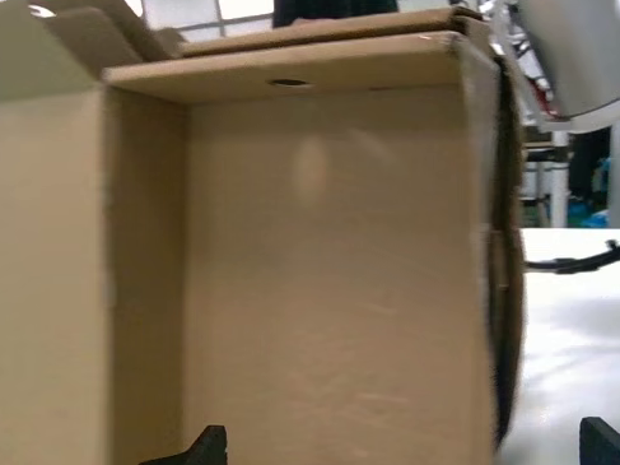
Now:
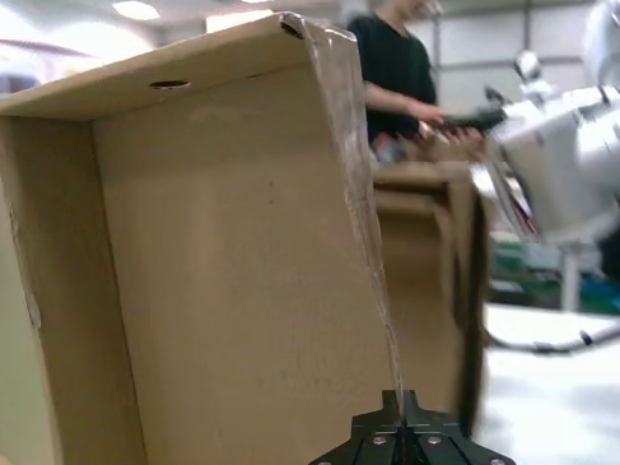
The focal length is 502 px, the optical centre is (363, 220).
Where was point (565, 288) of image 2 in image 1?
[553, 205]
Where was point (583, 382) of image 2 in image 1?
[604, 301]
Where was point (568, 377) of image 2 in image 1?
[585, 297]
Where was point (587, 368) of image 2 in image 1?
[604, 285]
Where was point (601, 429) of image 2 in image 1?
out of view
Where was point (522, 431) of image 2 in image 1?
[548, 365]
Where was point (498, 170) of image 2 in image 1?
[502, 38]
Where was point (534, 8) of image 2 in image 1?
out of view
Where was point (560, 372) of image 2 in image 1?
[575, 292]
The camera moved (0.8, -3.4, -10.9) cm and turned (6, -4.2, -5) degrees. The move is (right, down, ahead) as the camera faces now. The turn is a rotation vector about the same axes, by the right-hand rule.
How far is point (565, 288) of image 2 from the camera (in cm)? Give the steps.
Match in image 1: (553, 205)
Lens distortion: small
With the camera's turn undone = (553, 205) rotated by (-6, 4.2, 5) degrees = (596, 277)
Disparity in x = 596 - 565 = 31 px
Pixels from centre = 596 - 363 = 233 px
Depth = (focal length * move right - pixels from centre * move ahead) / disparity = (502 * 0.8 - 233 * (-10.9)) / 31 = (401.6 - (-2539.7)) / 31 = 2941.3 / 31 = 94.9 cm
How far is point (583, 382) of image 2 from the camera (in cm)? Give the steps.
Match in image 1: (604, 301)
Lens distortion: small
With the camera's turn undone = (604, 301) rotated by (-6, 4.2, 5) degrees = (647, 384)
Disparity in x = 647 - 583 = 64 px
Pixels from centre = 647 - 363 = 284 px
Depth = (focal length * move right - pixels from centre * move ahead) / disparity = (502 * 0.8 - 284 * (-10.9)) / 64 = (401.6 - (-3095.6)) / 64 = 3497.2 / 64 = 54.6 cm
